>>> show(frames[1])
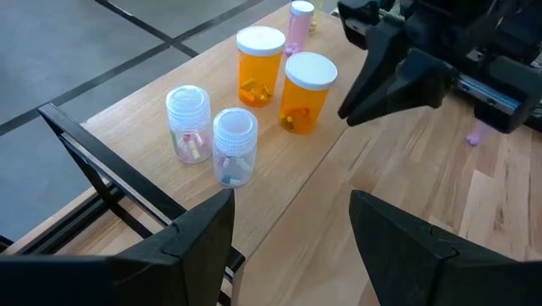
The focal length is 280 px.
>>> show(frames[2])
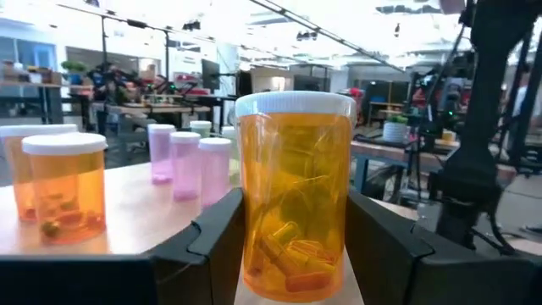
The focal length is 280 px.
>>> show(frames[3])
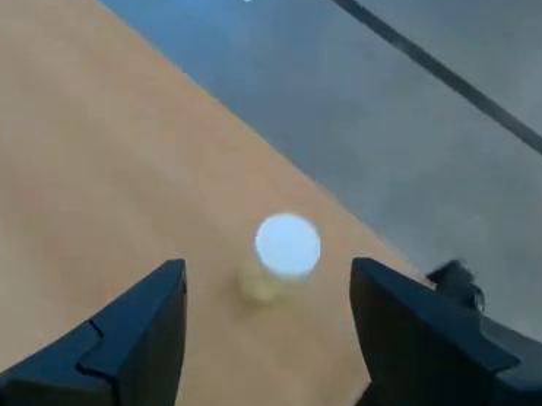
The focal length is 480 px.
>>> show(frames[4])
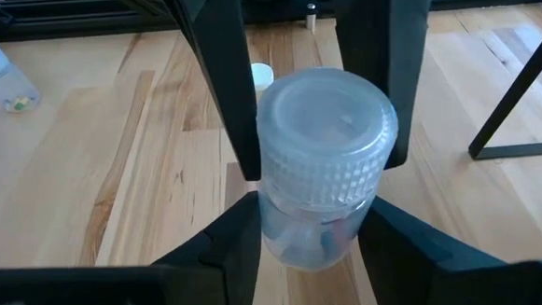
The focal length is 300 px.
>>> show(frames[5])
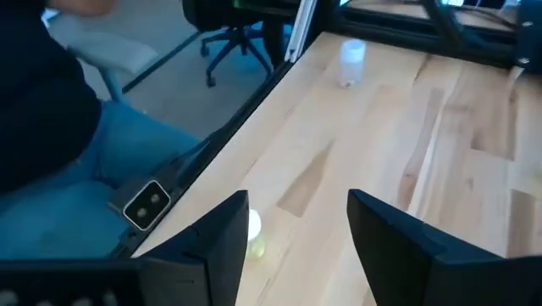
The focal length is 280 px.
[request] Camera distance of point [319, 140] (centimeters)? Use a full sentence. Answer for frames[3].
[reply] From where the picture was taken, point [319, 140] is about 148.0 centimeters away.
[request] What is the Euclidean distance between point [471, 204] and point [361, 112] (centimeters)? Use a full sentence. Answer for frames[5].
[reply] The direct distance between point [471, 204] and point [361, 112] works out to 16.5 centimeters.
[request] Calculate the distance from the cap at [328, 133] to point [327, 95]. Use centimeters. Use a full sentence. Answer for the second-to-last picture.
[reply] The vector from the cap at [328, 133] to point [327, 95] has a length of 1.0 centimeters.
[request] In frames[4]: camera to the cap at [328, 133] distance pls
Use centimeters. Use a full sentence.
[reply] From the lens, the cap at [328, 133] is about 6.5 centimeters away.
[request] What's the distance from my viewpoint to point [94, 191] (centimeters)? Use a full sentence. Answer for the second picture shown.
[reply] Point [94, 191] sits 19.4 centimeters from the camera.
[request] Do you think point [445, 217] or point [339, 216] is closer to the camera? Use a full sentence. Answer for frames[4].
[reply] Comparing how far point [445, 217] and point [339, 216] are from the camera, the nearer is point [339, 216].
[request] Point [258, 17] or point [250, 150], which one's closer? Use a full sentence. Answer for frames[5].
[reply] Out of point [250, 150] and point [258, 17], closest to the camera is point [250, 150].
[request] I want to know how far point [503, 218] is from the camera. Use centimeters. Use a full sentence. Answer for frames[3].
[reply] The camera depth at point [503, 218] is 151.7 centimeters.
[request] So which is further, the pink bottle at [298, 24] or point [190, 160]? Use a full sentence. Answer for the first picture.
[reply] Of the pink bottle at [298, 24] and point [190, 160], the more remote from the camera is the pink bottle at [298, 24].
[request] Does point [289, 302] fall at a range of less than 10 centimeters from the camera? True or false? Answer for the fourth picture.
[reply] False
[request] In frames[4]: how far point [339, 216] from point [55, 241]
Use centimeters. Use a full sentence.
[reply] The segment joining point [339, 216] and point [55, 241] has a length of 23.2 centimeters.
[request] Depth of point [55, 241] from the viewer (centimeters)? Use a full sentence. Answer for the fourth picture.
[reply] Point [55, 241] appears at a camera distance of 22.3 centimeters.
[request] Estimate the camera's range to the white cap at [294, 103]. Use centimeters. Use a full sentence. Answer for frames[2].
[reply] Seen from the camera, the white cap at [294, 103] lies at a depth of 8.7 centimeters.
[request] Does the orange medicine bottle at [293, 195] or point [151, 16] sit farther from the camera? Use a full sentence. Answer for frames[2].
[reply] Between the orange medicine bottle at [293, 195] and point [151, 16], the object deeper in the scene is point [151, 16].
